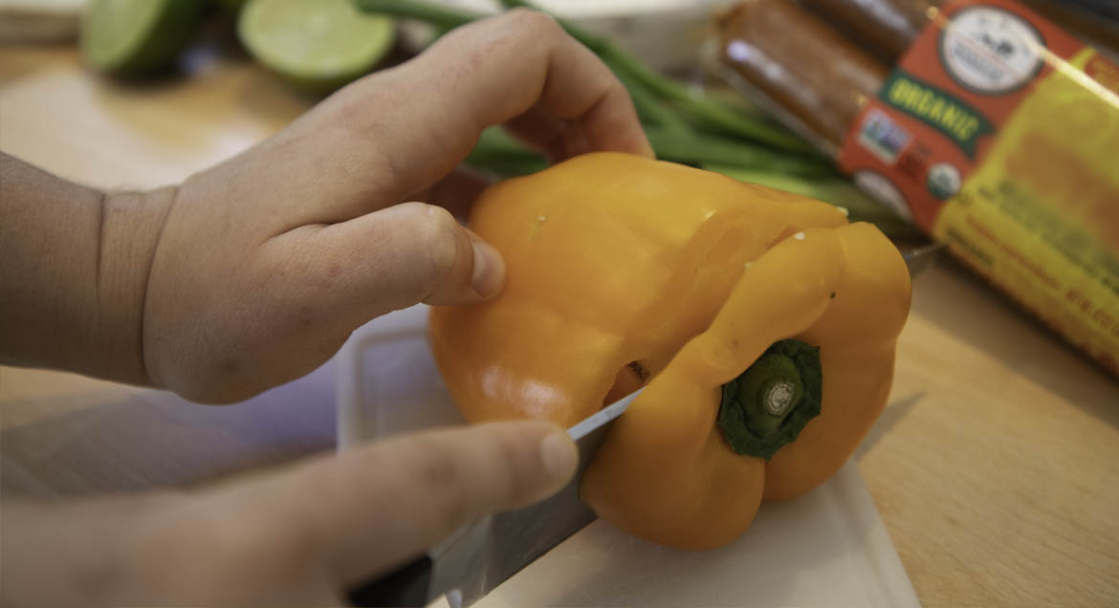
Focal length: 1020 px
A grasp on the yellow bell pepper located at [683, 335] requires a jaw opening of about 7.7 centimeters.
In camera coordinates, the pepper stem located at [772, 399] has a depth of 21.1 centimeters.
